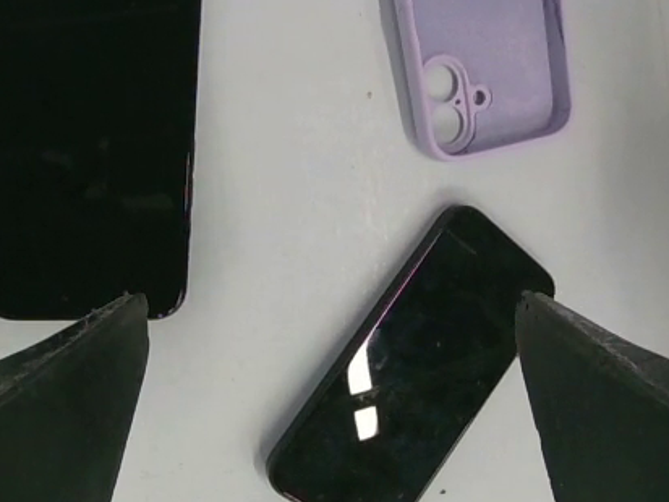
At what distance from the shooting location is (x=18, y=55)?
0.691ft

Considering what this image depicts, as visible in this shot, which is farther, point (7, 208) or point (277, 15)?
point (277, 15)

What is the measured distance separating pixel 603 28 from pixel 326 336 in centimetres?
19.0

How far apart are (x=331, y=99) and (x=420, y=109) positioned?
0.04m

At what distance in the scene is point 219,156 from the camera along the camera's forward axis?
24.3 cm

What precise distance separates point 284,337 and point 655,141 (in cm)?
20.3

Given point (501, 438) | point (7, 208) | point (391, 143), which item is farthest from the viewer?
point (501, 438)

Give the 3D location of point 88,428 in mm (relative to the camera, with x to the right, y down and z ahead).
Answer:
(-44, 32, 113)

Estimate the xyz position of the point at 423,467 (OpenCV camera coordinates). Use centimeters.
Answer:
(4.0, 9.7, 28.5)

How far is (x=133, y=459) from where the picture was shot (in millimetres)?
250

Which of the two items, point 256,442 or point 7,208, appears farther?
point 256,442

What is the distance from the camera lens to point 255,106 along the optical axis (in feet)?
0.80

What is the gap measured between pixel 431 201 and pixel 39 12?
0.548ft

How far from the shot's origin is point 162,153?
231mm

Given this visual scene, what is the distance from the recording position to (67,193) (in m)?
0.22

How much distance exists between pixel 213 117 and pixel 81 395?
15.1 centimetres

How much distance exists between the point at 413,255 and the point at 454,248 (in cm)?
1.8

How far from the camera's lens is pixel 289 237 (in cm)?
25.7

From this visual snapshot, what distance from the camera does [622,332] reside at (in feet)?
1.03

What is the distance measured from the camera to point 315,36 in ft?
0.81

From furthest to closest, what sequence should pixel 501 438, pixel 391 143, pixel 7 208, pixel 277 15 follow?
pixel 501 438 > pixel 391 143 > pixel 277 15 > pixel 7 208

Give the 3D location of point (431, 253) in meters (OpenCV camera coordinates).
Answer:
(0.041, 0.000, 0.270)

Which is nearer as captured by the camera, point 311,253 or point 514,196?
point 311,253
